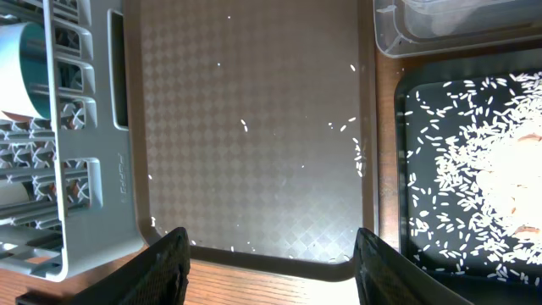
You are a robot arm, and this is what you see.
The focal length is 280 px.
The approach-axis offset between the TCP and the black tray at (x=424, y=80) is 16.8 centimetres.
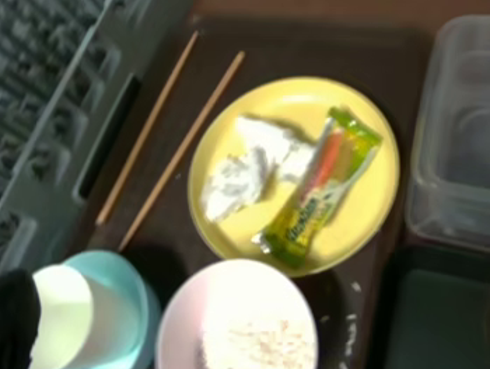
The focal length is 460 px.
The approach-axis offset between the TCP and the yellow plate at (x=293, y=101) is 34.6 centimetres.
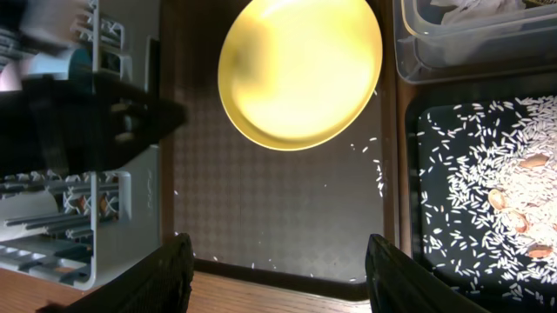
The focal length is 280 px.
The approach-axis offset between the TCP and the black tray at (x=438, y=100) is 18.4 centimetres.
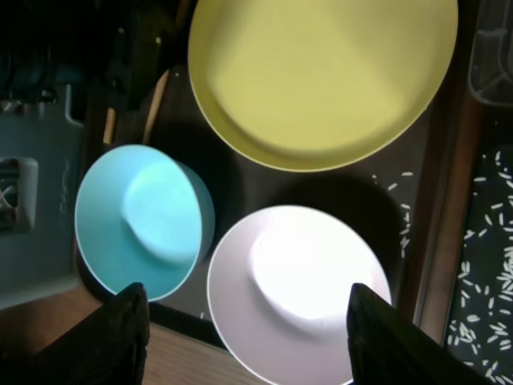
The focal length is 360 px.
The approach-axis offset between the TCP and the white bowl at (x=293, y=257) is 15.2 centimetres.
